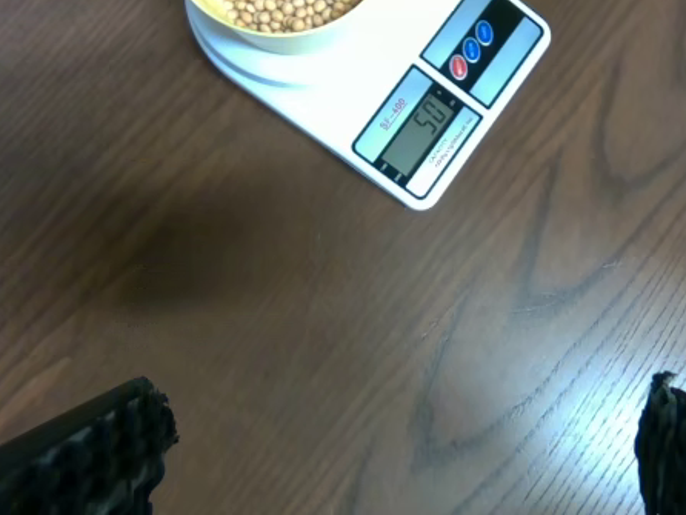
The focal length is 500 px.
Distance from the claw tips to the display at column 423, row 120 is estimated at 242 millimeters.
